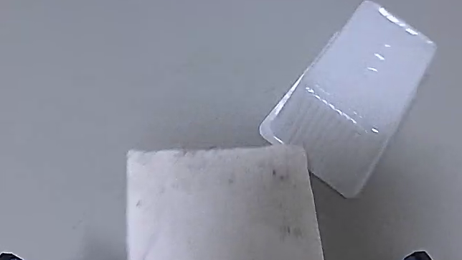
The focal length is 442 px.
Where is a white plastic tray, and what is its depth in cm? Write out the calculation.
Location: (349, 96)
Opposite edges: (311, 63), (398, 127)
Apparent size = sqrt((398 - 311)^2 + (127 - 63)^2) = 108 px
Actual size ≈ 4.2 cm
Depth = focal length * actual size / apparent size = 442 * 4.2 / 108 = 17.2 cm
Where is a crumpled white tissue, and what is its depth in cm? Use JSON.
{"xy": [221, 246], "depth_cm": 14.6}
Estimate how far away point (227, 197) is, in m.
0.15
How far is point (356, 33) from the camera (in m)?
0.18
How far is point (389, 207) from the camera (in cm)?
18.2
